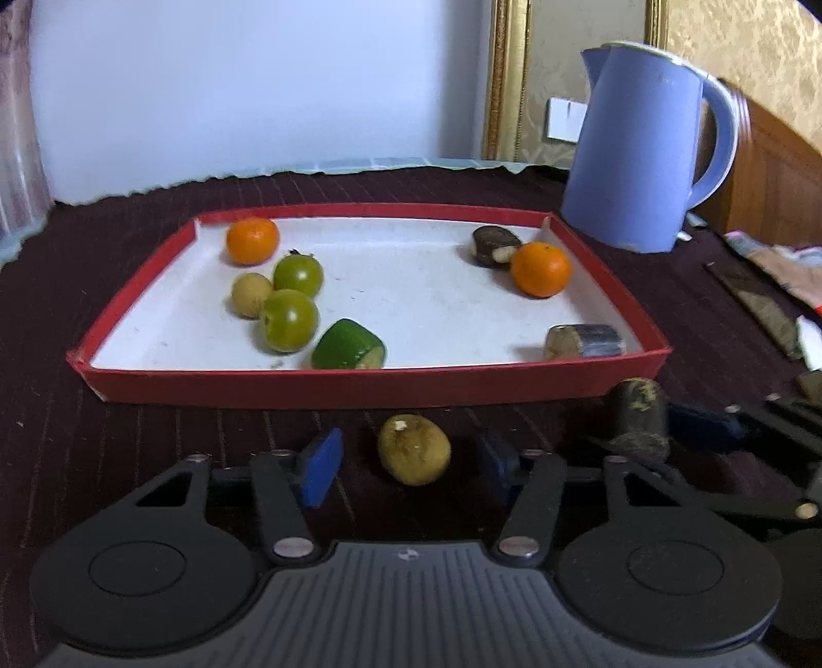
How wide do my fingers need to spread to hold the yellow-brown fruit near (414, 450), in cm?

2.9cm

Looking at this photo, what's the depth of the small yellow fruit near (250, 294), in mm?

222mm

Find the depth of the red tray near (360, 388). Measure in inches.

6.5in

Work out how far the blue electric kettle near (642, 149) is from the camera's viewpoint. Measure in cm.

30.0cm

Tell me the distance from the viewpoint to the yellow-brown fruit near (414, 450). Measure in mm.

141mm

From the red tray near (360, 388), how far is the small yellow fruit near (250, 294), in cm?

10.7cm

